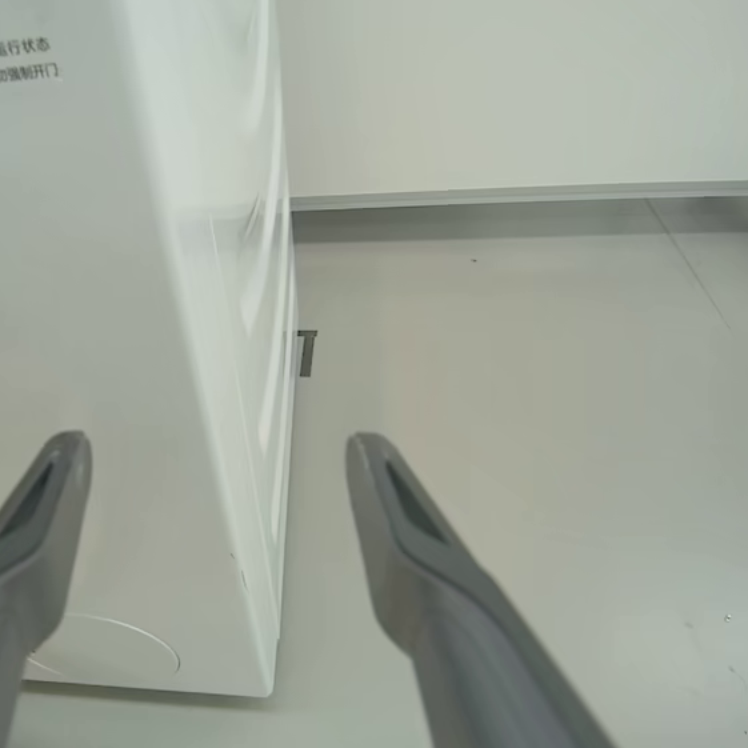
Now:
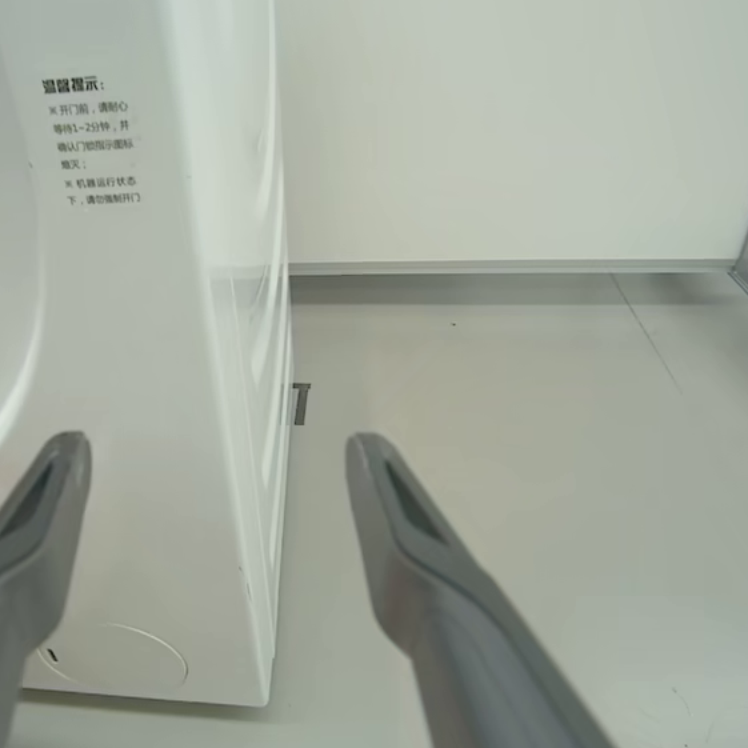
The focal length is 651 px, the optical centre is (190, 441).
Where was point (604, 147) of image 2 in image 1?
[647, 50]
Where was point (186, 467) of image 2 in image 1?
[154, 437]
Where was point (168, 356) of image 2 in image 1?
[119, 297]
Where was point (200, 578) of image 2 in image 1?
[183, 564]
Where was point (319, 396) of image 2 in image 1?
[324, 347]
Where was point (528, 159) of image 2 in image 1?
[560, 67]
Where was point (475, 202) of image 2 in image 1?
[499, 119]
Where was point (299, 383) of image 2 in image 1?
[304, 330]
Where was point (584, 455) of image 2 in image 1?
[623, 403]
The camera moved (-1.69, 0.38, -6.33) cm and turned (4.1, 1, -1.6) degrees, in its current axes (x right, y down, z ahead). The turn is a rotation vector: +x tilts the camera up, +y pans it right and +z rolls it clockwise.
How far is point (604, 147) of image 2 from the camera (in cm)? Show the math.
Same point in image 1: (647, 50)
Lens distortion: too large to triangulate
Depth by eye ≈ 72.0 cm
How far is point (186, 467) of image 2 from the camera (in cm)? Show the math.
Same point in image 1: (154, 437)
Lens distortion: small
Corrected for the turn = (154, 437) rotated by (-4.1, -1, 1.6) degrees = (142, 482)
Shift in x = 142 - 186 = -44 px
Pixels from centre = 142 - 190 = -48 px
Depth = (focal length · move right - pixels from centre · move ahead) / shift = (651 · (-1.69) - (-48) · (-6.33)) / (-44) = (-1100.19 - 303.84) / (-44) = -1404.03 / (-44) = 31.9 cm
